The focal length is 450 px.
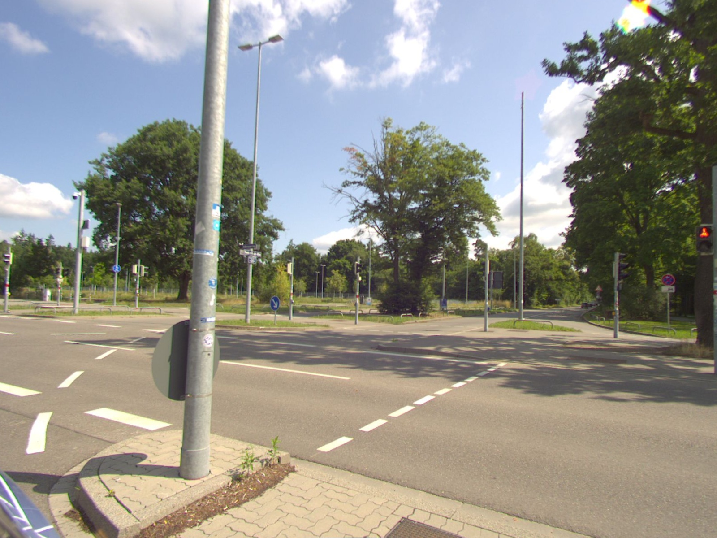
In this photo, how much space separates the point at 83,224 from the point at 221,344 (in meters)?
14.8

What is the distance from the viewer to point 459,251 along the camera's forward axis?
113 ft

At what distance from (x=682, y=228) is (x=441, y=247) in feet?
72.4

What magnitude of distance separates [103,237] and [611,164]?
5305 cm

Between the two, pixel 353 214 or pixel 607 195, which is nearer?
pixel 353 214

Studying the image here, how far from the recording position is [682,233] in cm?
3826

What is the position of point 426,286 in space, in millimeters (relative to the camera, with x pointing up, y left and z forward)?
(-1167, -4806, 31179)

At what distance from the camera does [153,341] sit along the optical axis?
43.0ft

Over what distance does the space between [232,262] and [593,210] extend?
1437 inches

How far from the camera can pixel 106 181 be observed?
4748 centimetres

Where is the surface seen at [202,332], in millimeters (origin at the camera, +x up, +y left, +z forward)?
(-2204, 5497, 15889)

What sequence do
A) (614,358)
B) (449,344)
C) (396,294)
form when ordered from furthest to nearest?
(396,294)
(449,344)
(614,358)

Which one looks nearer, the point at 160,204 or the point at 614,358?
the point at 614,358

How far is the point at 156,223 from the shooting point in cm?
4357

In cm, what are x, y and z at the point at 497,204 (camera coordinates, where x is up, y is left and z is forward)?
(493, -1098, 3508)

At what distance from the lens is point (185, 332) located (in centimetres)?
1593

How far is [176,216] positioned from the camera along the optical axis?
2048 inches

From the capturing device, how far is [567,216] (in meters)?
49.8

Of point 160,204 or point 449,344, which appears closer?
point 449,344

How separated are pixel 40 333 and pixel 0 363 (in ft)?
23.4

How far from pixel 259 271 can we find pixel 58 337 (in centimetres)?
3972

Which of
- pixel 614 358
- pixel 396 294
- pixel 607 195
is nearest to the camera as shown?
pixel 614 358

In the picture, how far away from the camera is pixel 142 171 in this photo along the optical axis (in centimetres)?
4599
